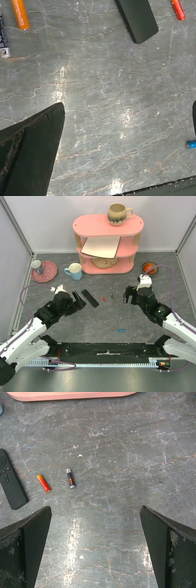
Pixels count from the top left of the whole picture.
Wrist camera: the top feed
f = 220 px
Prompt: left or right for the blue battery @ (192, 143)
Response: right

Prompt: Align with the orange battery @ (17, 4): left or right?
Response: left

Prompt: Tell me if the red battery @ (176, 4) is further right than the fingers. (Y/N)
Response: Y

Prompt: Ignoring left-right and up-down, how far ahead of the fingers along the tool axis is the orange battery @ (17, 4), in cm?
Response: 10.3 cm

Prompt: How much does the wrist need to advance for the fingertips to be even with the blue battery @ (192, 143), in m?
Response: 0.086 m

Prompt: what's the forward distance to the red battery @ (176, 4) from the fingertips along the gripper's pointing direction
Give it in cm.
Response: 19.3 cm

